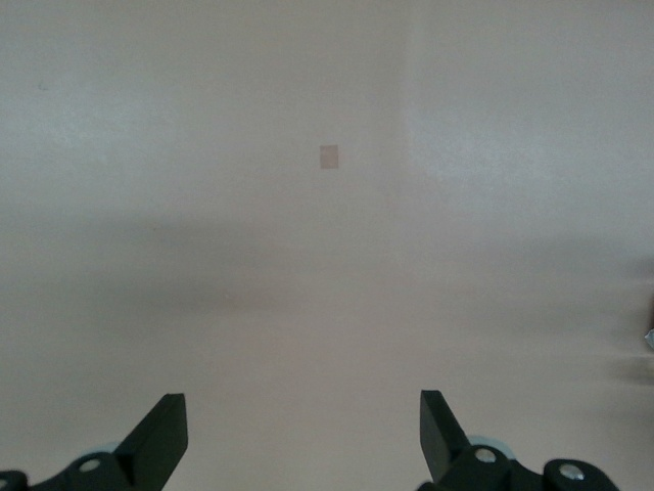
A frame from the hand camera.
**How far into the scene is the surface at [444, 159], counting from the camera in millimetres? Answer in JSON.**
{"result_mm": 518}

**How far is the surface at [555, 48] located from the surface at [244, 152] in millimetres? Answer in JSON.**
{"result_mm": 417}

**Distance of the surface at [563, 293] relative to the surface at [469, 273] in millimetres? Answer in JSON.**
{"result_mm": 137}

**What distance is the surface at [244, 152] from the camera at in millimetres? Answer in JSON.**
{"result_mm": 515}

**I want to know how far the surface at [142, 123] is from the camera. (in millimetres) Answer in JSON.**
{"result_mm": 508}

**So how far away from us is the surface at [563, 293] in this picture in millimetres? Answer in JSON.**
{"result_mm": 549}

